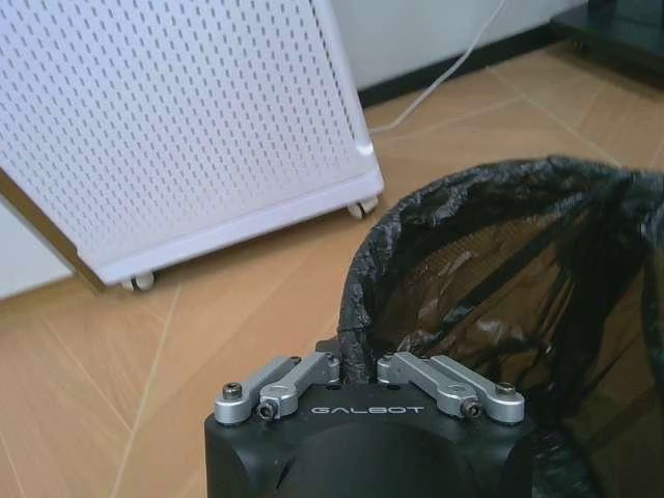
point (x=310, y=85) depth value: 20.2 in
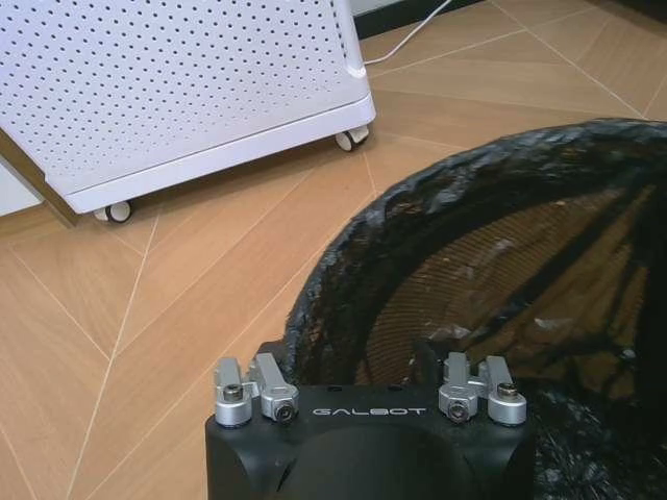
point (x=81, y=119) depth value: 23.3 in
